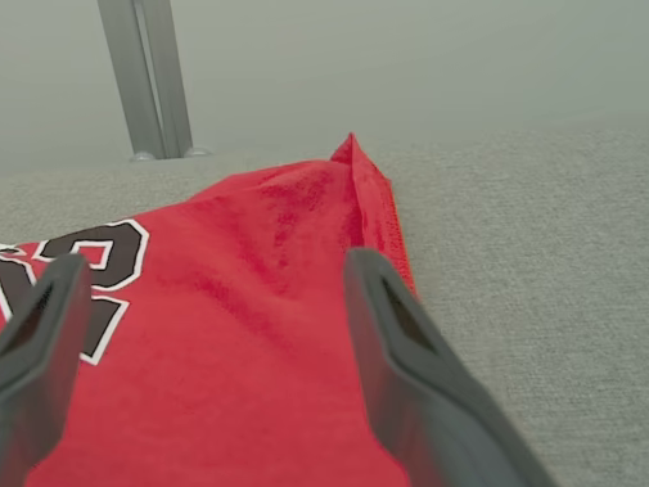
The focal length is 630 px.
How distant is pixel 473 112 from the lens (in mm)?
742

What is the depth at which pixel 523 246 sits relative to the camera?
0.326 m

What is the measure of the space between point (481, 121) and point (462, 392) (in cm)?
69.8

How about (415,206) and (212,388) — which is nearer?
(212,388)

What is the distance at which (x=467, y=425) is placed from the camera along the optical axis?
79 millimetres

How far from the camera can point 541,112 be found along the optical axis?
74.7 centimetres

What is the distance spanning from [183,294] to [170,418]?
0.059 meters

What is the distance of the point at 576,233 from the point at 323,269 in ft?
0.433

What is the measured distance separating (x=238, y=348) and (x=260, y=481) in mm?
53

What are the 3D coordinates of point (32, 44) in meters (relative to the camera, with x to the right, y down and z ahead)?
(-0.322, -0.223, 0.655)

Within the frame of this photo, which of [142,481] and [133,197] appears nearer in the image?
[142,481]

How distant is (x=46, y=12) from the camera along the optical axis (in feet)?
2.090

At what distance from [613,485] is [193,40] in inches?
23.10

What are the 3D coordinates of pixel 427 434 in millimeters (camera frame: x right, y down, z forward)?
(12, 23, 80)

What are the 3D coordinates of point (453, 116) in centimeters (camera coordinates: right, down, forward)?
(13.9, -14.1, 74.3)

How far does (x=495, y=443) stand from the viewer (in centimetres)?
7.7

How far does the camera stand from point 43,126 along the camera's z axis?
70.9 centimetres

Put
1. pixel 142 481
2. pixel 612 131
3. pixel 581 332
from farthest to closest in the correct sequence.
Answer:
pixel 612 131 → pixel 581 332 → pixel 142 481

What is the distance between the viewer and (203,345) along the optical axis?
9.33 inches

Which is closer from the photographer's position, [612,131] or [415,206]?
[415,206]

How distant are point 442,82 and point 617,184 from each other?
1.222ft

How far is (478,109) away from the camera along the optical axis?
740mm

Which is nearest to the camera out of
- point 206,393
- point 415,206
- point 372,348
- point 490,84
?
point 372,348
